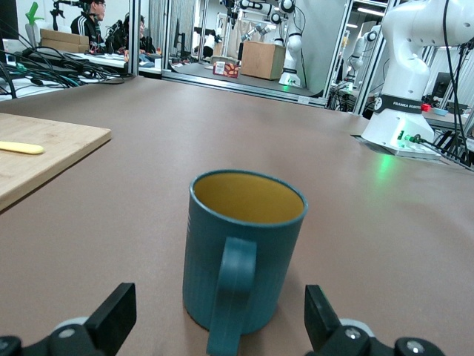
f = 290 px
Question: In this photo, is the handle at (239, 256) on the right or the left side of the gripper?
Answer: Right.

Question: Along the camera's axes, how far is it from the cup at (219, 300) to the handle at (239, 256) in each of left/right, up/down and forward/back? Answer in cm. Roughly is fine.
Answer: 1 cm right, 2 cm up, 0 cm back.

